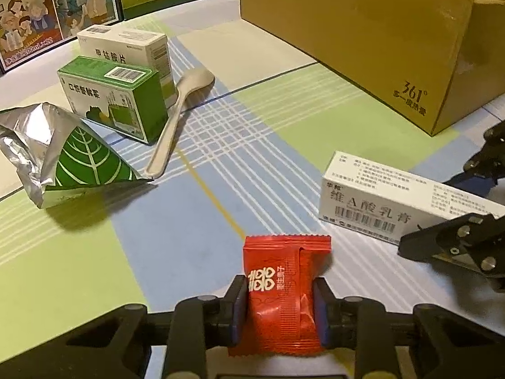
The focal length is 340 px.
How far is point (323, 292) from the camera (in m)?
0.131
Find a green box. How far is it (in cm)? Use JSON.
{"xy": [117, 95], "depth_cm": 23.1}
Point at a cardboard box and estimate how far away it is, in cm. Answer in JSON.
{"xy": [375, 200], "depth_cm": 18.1}
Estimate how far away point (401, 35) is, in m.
0.245
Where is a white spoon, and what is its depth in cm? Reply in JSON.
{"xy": [198, 77], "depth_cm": 30.1}
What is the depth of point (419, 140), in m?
0.272
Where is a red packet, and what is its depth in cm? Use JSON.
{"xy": [283, 267], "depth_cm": 15.6}
